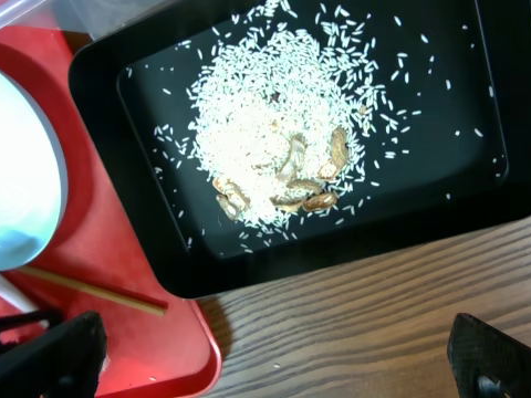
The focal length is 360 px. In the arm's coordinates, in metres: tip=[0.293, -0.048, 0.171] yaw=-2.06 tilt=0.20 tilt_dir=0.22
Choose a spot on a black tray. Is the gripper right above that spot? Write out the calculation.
Black tray: at (495, 170)
Going straight down, the gripper lands at: (309, 182)
Gap right in the picture ≈ 0.126 m
Gap up in the picture ≈ 0.013 m
Picture right, in the arm's axes = (cos(yaw), sin(yaw)) = (cos(-2.06), sin(-2.06)) = (-0.470, -0.883)
Picture up, in the arm's axes = (-sin(yaw), cos(yaw)) = (0.883, -0.470)
Move = gap right · picture right + gap up · picture up = 0.126 · (-0.470, -0.883) + 0.013 · (0.883, -0.470) = (-0.048, -0.117) m
Goal = tip + move = (0.293, -0.048) + (-0.048, -0.117) = (0.245, -0.165) m
Length of the move = √((-0.048)² + (-0.117)²) = 0.126 m
Lined up (within 0.02 m)? 0.126 ≥ 0.02, so no
